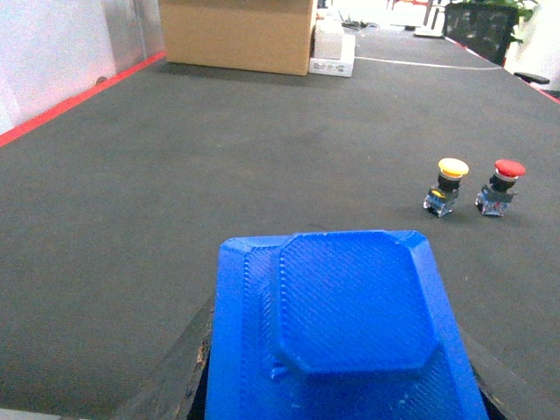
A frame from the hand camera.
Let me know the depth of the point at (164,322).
About 34.8 centimeters

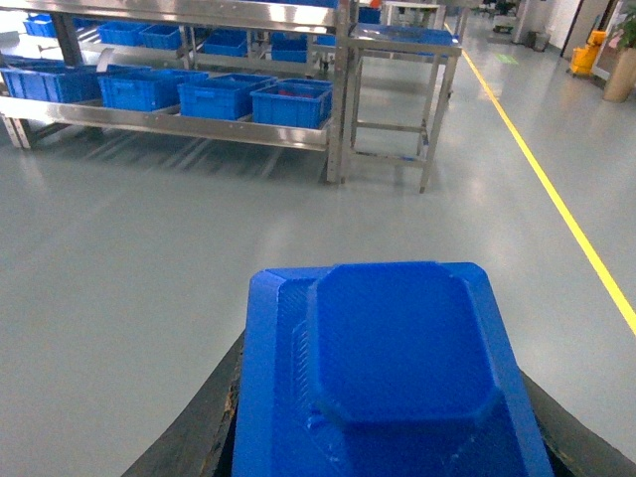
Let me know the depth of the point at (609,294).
About 167.1 centimeters

